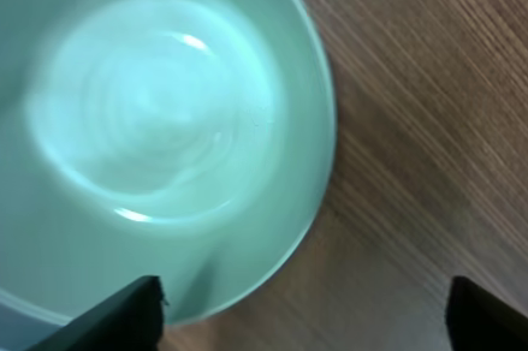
To center on the mint green bowl @ 128,120, the arm must translate left.
